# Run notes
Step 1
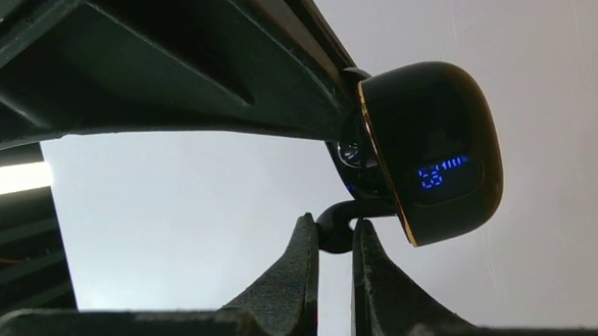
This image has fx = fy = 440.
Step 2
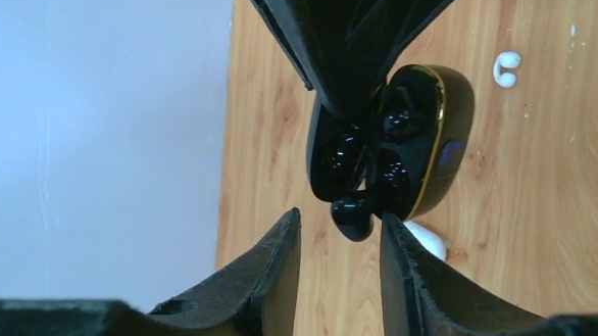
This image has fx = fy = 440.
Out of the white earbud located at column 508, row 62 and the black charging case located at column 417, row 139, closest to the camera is the black charging case.
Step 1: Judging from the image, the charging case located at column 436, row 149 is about 1.9 inches long.
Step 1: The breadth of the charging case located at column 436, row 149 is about 1.2 inches.
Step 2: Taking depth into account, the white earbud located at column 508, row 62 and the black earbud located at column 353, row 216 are 10.4 inches apart.
